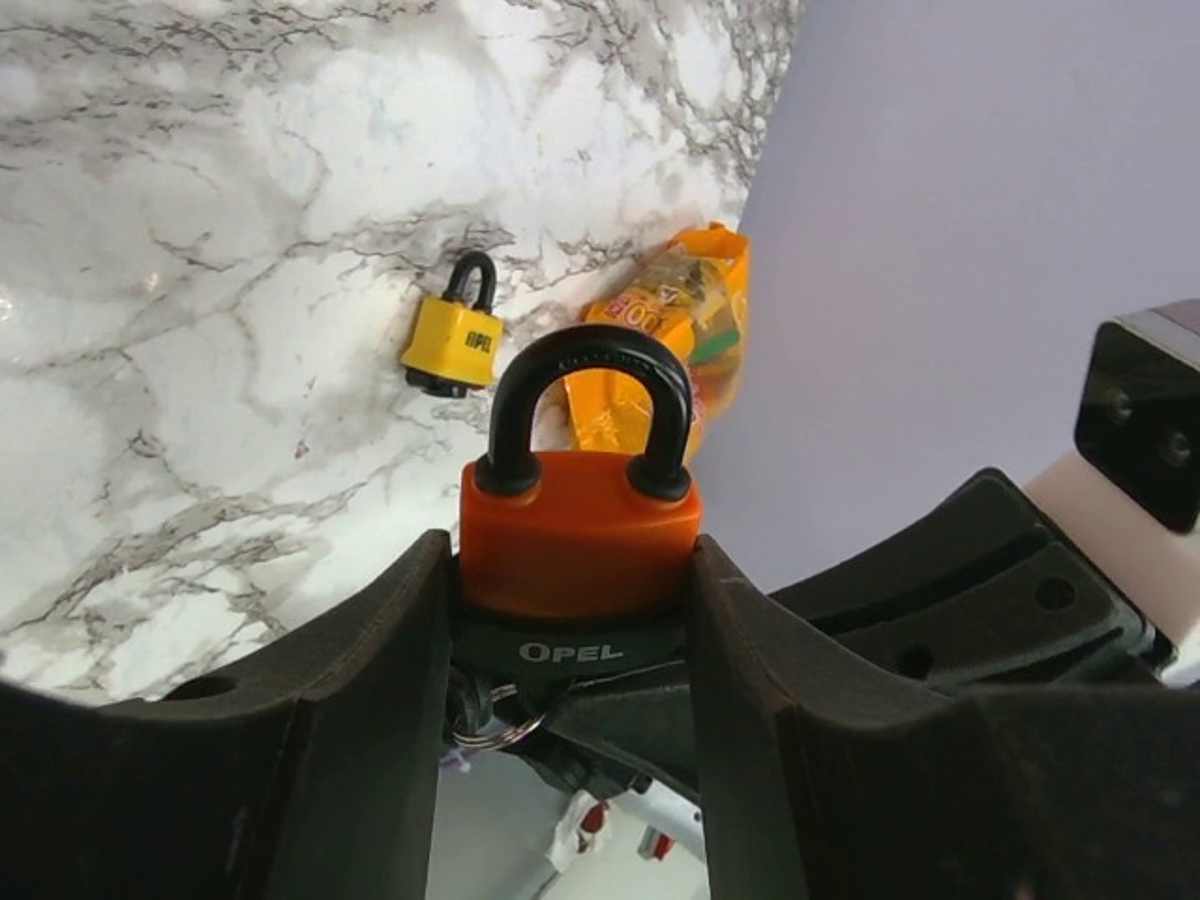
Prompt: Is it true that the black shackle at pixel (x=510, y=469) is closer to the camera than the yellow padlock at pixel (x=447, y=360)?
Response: yes

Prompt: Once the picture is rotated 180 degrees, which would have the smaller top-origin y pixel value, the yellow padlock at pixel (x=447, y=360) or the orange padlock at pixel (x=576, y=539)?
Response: the orange padlock

